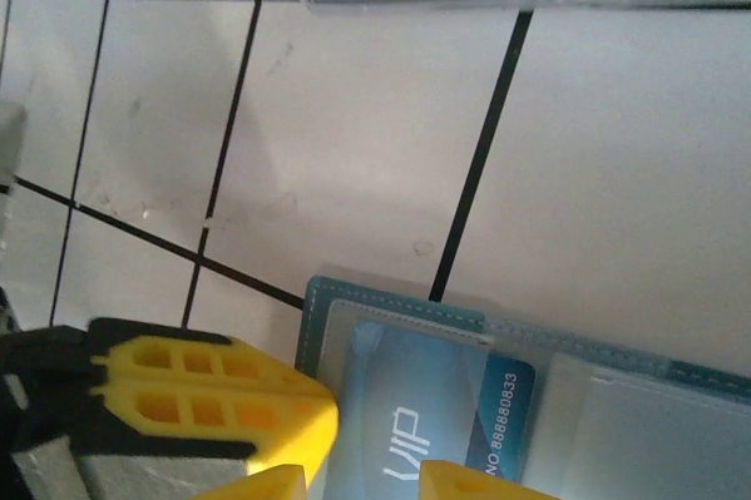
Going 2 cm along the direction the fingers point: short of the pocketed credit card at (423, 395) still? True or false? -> true
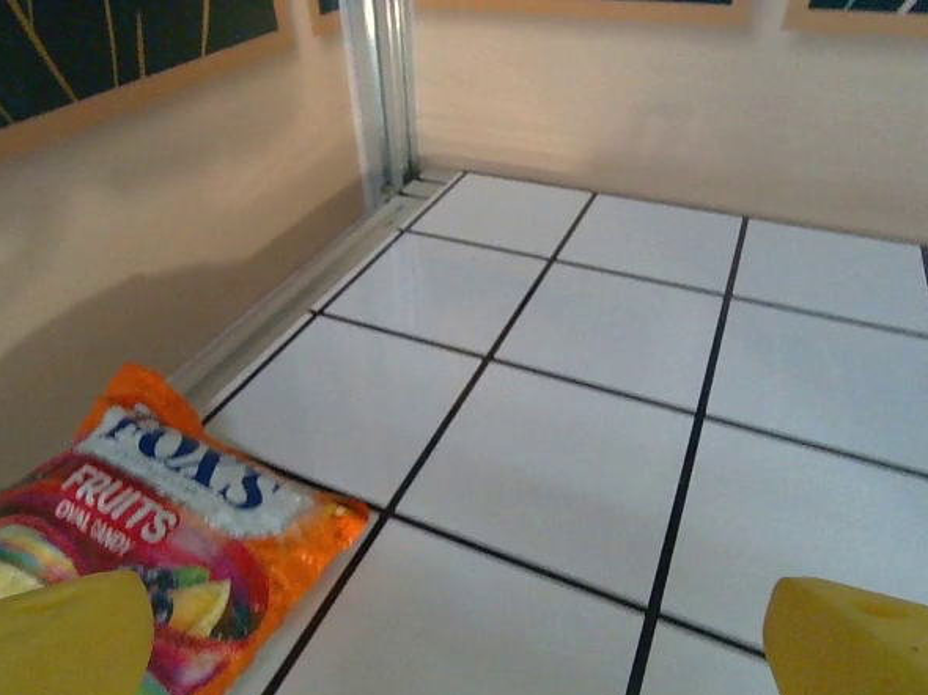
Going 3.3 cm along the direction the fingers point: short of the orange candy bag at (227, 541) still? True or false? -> true
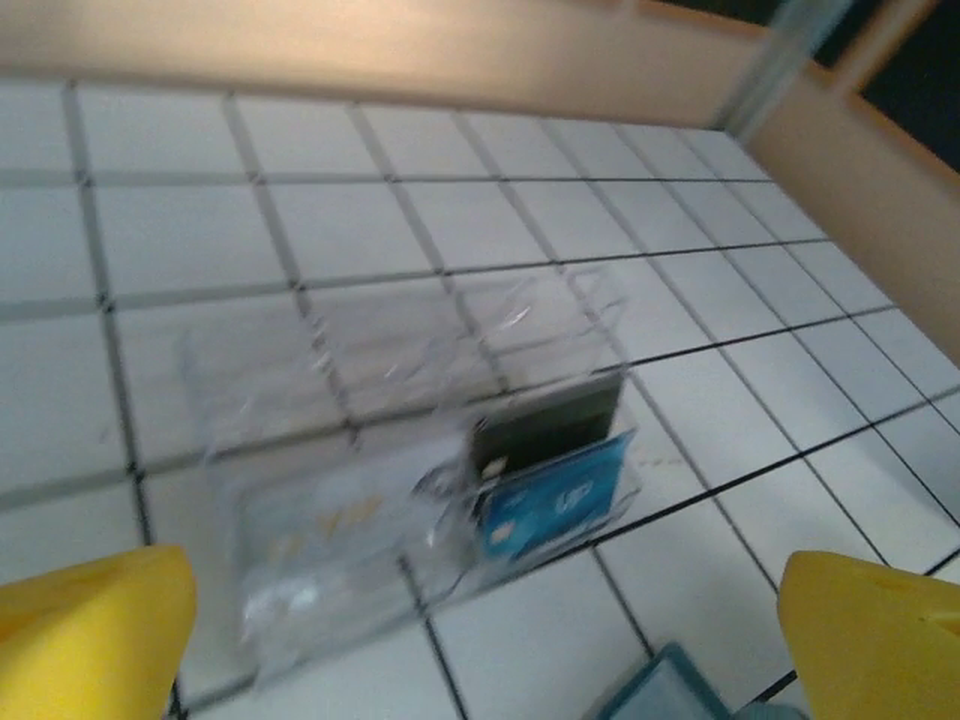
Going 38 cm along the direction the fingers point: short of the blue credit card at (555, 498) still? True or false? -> false
